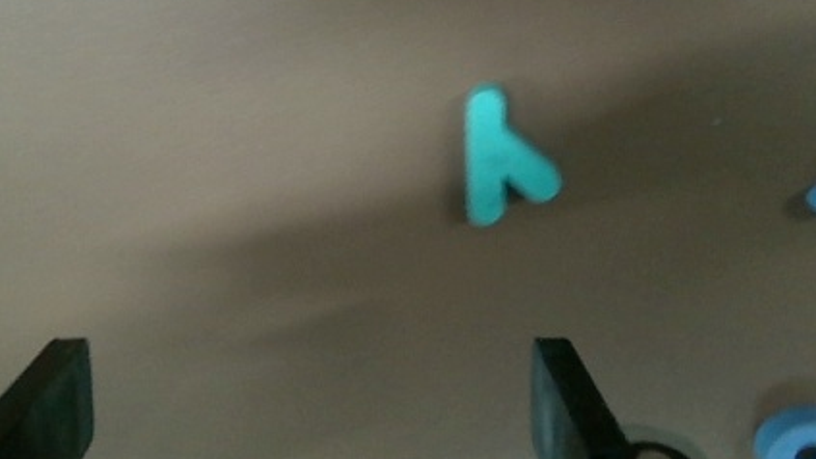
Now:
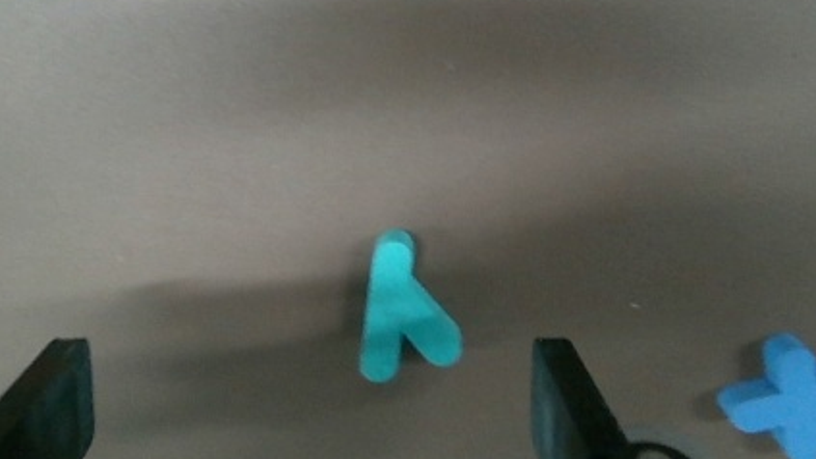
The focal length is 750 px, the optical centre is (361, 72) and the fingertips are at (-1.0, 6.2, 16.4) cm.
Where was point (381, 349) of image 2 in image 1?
[486, 193]
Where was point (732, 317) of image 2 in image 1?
[812, 120]
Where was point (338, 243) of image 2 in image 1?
[432, 107]
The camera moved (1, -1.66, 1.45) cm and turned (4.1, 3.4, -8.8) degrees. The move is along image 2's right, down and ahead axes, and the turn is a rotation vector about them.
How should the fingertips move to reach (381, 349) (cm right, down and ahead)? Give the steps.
Match in image 1: (486, 193)
Lens distortion: small
Corrected for the turn = (486, 193) rotated by (-4.1, -3.4, 8.8) degrees = (418, 262)
Disparity in y = 262 - 349 = -87 px
Pixels from centre = 262 - 72 = 190 px
Depth = (focal length * move down - pixels from centre * move ahead) / disparity = (750 * (-1.66) - 190 * 1.45) / (-87) = (-1245 - 275.5) / (-87) = -1520.5 / (-87) = 17.5 cm
Right of the camera = (x - centre x) * depth / focal length = (381 - 361) * 17.5 / 750 = 0.5 cm
Down from the camera = (y - centre y) * depth / focal length = (349 - 72) * 17.5 / 750 = 6.5 cm
From the fingertips = (right, down, depth) - fingertips = (0.5, 6.5, 17.5) - (-1.0, 6.2, 16.4) = (1.5, 0.3, 1.1) cm
Is that point where the fingertips would close? maybe
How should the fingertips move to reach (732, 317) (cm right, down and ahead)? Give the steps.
Match in image 1: (812, 120)
Lens distortion: small
Corrected for the turn = (812, 120) rotated by (-4.1, -3.4, 8.8) degrees = (742, 235)
Disparity in y = 235 - 317 = -82 px
Pixels from centre = 235 - 72 = 163 px
Depth = (focal length * move down - pixels from centre * move ahead) / disparity = (750 * (-1.66) - 163 * 1.45) / (-82) = (-1245 - 236.35) / (-82) = -1481.35 / (-82) = 18.1 cm
Right of the camera = (x - centre x) * depth / focal length = (732 - 361) * 18.1 / 750 = 9.0 cm
Down from the camera = (y - centre y) * depth / focal length = (317 - 72) * 18.1 / 750 = 5.9 cm
From the fingertips = (right, down, depth) - fingertips = (9.0, 5.9, 18.1) - (-1.0, 6.2, 16.4) = (10.0, -0.3, 1.7) cm
Is that point where the fingertips would close? no
